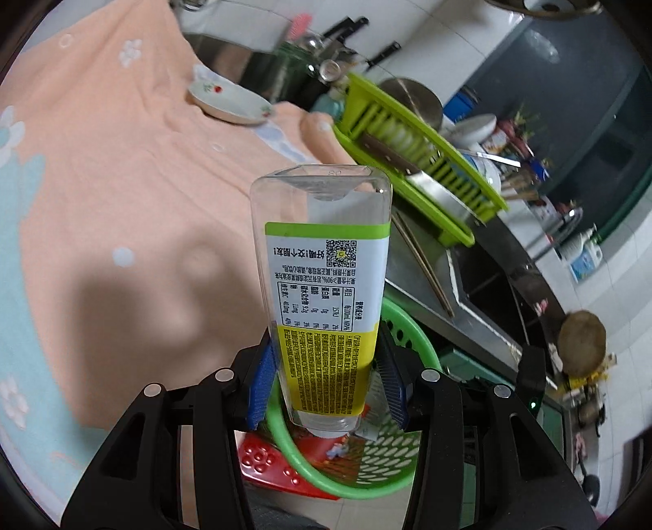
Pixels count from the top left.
Say the depth of the yellow-green label at (326, 294).
It's about 77 mm away.

Say the depth of the spot at pixel (246, 142).
It's about 343 mm away.

Say the depth of the spot at pixel (125, 201).
It's about 178 mm away.

Say the depth of the spot at pixel (351, 441).
It's about 254 mm away.

